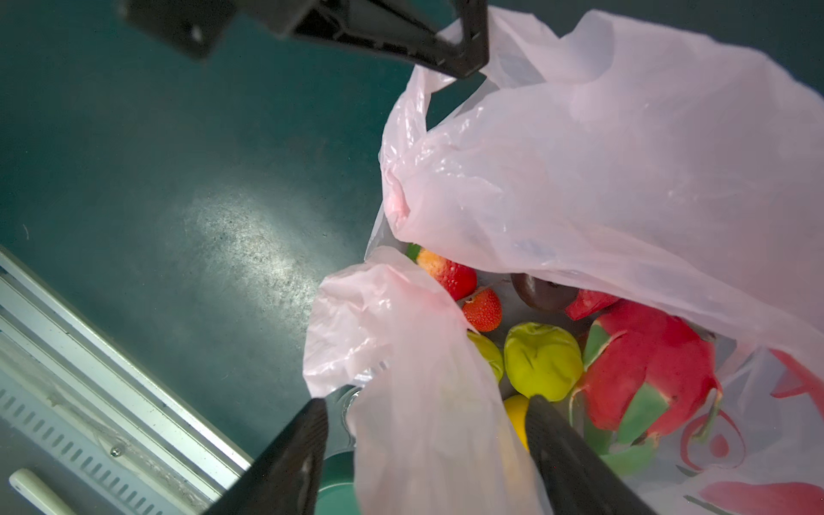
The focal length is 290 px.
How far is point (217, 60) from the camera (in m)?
0.260
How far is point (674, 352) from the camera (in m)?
0.222
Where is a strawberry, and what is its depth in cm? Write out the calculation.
Location: (482, 308)
Endpoints: (474, 296), (496, 328)
Size in pixels = sqrt((496 - 474)**2 + (328 - 296)**2) = 39 px
True size ~ 3.8 cm
Depth = focal length * true size / size in pixels = 290 * 3.8 / 39 = 28.3 cm
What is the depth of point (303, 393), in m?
0.301
